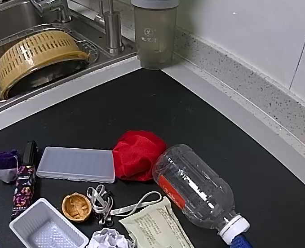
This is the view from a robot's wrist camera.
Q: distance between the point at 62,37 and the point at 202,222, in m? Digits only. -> 0.435
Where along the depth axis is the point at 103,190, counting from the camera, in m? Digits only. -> 0.326
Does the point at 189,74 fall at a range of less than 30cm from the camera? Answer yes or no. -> No
